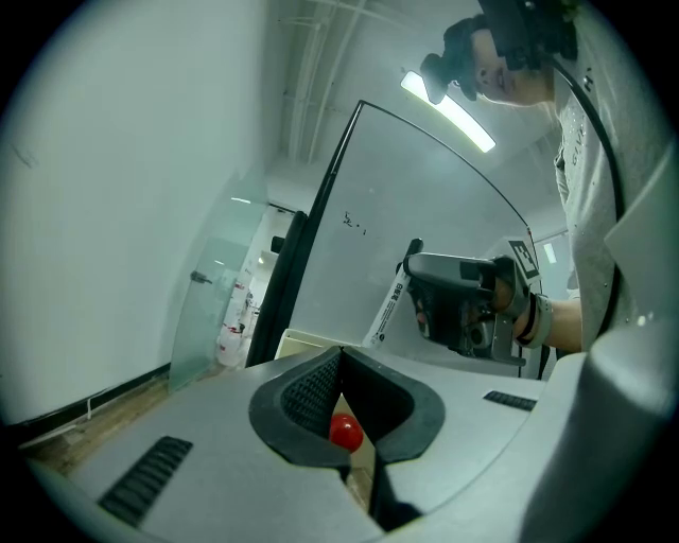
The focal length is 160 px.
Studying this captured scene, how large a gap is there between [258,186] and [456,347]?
2.709 m

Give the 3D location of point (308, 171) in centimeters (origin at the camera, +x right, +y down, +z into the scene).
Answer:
(-60.0, -185.9, 269.5)

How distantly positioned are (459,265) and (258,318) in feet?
0.803

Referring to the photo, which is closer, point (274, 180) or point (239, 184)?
point (239, 184)

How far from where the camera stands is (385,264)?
0.276 metres

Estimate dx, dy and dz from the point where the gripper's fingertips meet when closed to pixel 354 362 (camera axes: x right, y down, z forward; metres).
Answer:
(0.001, 0.002, -0.021)

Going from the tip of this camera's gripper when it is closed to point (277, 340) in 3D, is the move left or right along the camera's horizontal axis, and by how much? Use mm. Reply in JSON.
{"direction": "left", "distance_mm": 94}

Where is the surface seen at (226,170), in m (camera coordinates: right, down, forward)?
(-1.233, -1.087, 1.354)

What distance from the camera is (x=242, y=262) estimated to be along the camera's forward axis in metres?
2.196

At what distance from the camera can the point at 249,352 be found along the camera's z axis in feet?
0.582

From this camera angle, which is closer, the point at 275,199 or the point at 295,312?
the point at 295,312

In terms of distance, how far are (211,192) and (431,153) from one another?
1842 millimetres

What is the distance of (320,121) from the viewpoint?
76.34 inches

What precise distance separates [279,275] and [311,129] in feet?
9.716

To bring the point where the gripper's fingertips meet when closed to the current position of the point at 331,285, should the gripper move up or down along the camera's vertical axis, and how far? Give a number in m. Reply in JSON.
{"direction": "up", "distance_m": 0.029}

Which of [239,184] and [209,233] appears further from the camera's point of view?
[239,184]

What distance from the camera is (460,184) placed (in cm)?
44.8

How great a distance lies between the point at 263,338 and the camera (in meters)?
0.188

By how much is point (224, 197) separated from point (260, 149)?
3.210 feet

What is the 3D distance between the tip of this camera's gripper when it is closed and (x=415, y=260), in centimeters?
10.5

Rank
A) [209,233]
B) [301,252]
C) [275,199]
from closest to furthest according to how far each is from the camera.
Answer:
[301,252]
[209,233]
[275,199]

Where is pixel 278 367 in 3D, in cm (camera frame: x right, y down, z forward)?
(-3.3, 5.2, 7.5)

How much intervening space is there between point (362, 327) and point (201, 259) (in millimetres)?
1856

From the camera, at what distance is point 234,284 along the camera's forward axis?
6.995ft

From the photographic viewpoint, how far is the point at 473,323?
0.152 metres

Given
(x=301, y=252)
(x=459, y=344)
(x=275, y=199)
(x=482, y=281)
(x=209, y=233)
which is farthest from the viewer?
(x=275, y=199)

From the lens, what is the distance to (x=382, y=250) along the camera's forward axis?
28.1 cm
